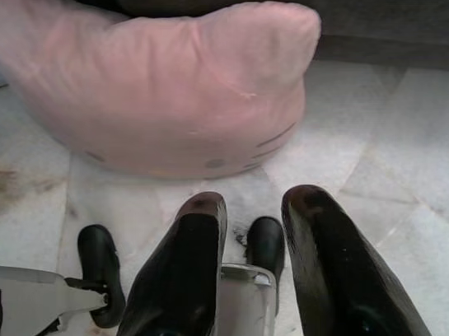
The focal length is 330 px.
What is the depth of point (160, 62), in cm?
36.6
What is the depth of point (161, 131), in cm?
42.6
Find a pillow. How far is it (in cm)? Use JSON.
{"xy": [152, 84], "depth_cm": 37.7}
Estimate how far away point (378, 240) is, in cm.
62.0
